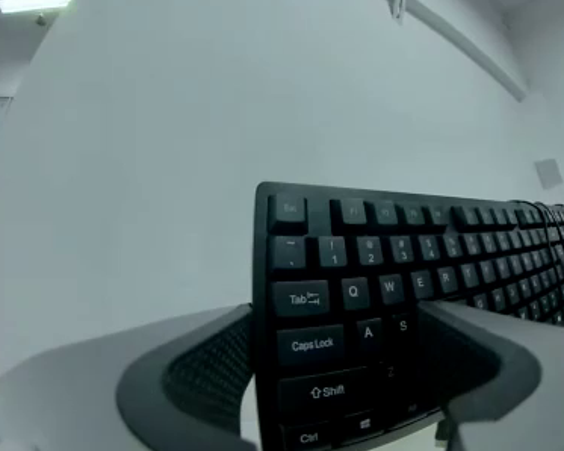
The nearer to the camera, of the surface at (x=297, y=295) and the surface at (x=139, y=183), is the surface at (x=297, y=295).
Depth comparison of the surface at (x=173, y=126) and the surface at (x=533, y=162): the farther is the surface at (x=533, y=162).
The distance between the camera and the surface at (x=177, y=259) comes out to 440 mm.
In camera coordinates, the surface at (x=194, y=238) has a depth of 449 mm.
The surface at (x=232, y=103) sits 469 mm from the camera.
